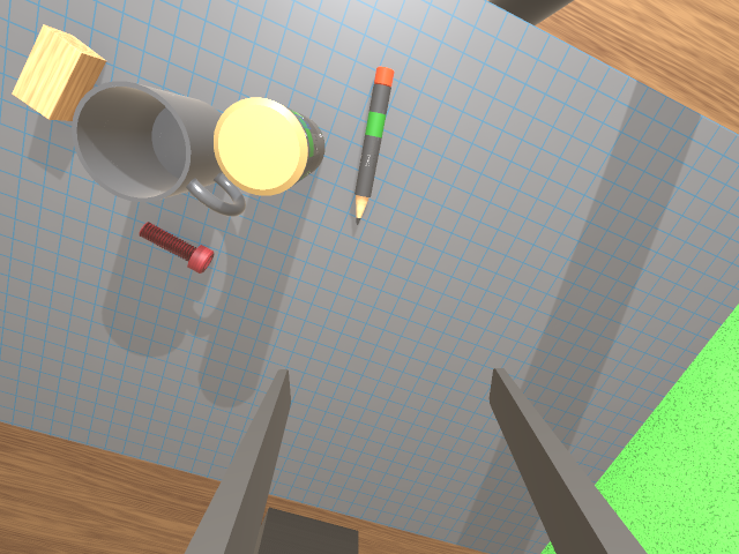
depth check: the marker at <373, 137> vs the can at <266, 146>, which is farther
The marker.
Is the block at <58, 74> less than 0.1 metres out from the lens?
Nope.
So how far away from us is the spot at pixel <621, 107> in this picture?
About 33.5 centimetres.
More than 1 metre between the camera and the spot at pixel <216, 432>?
Nope.
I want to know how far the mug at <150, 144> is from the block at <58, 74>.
About 7.3 centimetres.
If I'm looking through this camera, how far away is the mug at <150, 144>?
About 32.6 centimetres.
